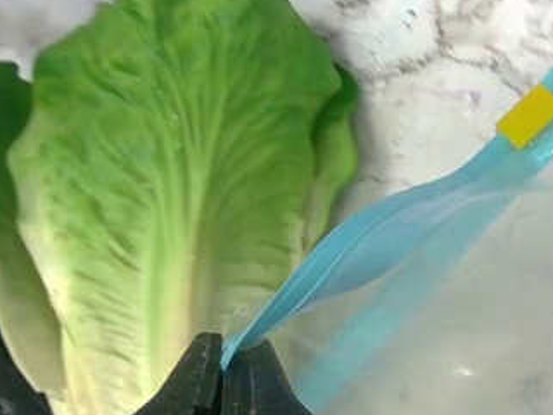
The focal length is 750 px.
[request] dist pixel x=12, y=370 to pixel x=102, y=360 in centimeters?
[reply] ~18.7 cm
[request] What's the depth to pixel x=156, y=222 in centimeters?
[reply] ~23.4 cm
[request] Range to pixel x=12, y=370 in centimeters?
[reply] ~39.8 cm
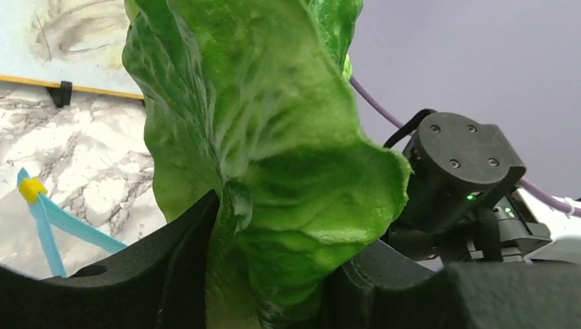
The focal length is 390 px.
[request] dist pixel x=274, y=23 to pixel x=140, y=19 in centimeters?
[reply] ~5.2 cm
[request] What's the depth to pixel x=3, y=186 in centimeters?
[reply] ~40.5 cm
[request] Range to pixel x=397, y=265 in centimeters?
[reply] ~7.8 cm
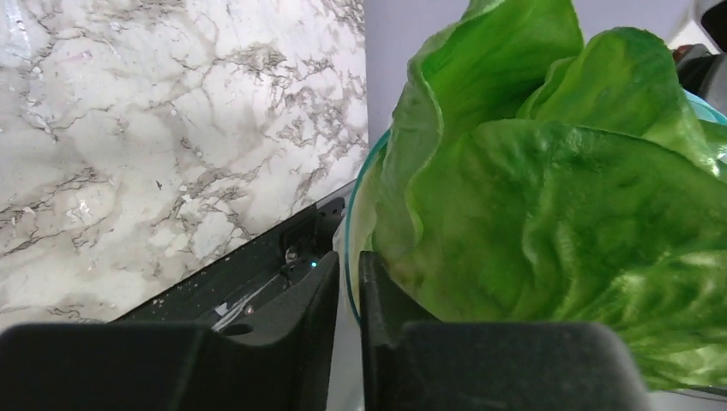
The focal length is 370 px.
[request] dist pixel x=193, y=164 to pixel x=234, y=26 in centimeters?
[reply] ~15.6 cm
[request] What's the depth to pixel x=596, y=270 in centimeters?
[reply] ~11.0 cm
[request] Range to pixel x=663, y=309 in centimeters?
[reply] ~10.5 cm
